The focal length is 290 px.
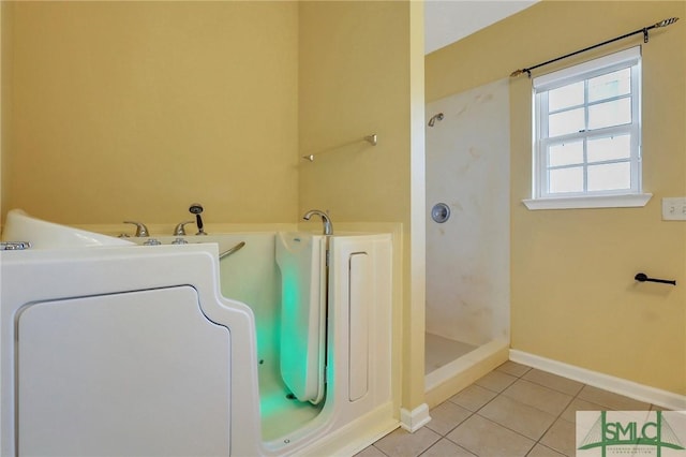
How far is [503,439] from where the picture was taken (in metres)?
1.29

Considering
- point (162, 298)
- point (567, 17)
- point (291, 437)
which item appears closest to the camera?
point (162, 298)

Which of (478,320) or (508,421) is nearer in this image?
(508,421)

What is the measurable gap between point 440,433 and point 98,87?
2389 millimetres

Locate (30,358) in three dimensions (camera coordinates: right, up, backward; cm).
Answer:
(-70, -29, -66)

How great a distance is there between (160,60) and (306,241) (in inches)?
53.8

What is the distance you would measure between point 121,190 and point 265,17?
4.93ft

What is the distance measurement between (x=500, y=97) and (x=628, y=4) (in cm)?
75

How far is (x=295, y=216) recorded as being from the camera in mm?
2221

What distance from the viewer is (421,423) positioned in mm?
1395

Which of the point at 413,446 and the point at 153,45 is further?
the point at 153,45

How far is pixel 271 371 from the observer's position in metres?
1.62

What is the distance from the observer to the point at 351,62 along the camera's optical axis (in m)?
1.74

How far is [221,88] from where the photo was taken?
1879 mm

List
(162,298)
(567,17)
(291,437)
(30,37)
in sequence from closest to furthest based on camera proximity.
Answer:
(162,298) → (291,437) → (30,37) → (567,17)

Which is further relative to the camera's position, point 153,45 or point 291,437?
point 153,45

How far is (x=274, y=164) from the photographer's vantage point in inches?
83.2

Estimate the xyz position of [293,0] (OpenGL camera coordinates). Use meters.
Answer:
(-0.37, 1.70, -2.19)

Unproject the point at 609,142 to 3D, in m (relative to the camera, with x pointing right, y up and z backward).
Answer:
(1.64, 0.53, -1.81)

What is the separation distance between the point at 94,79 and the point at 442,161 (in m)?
2.37

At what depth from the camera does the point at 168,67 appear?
5.57 ft

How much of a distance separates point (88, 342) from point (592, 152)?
8.57ft

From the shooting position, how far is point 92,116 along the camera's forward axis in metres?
1.51
